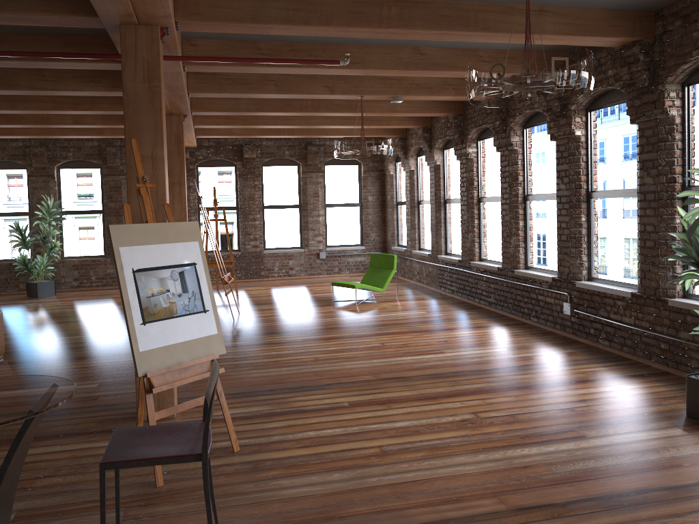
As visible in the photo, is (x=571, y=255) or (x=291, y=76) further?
(x=291, y=76)

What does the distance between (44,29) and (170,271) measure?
127 inches

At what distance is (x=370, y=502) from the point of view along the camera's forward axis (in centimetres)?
334

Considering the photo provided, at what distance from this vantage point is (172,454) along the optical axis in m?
2.29

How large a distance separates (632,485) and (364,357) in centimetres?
343

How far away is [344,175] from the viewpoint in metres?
14.7

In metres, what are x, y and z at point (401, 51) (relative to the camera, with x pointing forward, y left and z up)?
(6.64, -0.57, 2.00)

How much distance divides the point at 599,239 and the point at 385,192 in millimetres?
8054

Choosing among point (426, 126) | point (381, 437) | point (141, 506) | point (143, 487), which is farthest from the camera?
point (426, 126)

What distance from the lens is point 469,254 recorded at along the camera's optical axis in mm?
10047

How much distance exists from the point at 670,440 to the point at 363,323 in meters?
4.83

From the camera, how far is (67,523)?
10.5ft

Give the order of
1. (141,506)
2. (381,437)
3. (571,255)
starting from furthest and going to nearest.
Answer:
(571,255) > (381,437) > (141,506)

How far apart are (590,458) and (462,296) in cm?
655

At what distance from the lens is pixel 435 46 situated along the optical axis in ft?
21.9

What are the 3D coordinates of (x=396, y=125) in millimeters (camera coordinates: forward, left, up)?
(11230, -881, 2023)

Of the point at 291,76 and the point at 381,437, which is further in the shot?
the point at 291,76

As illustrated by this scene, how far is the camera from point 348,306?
32.8 ft

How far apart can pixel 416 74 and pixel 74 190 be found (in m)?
9.43

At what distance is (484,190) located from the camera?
32.2 feet

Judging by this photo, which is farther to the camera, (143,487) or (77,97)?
(77,97)

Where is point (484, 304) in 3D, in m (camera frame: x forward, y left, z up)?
(9.51, -2.13, -1.11)

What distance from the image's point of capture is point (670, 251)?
225 inches
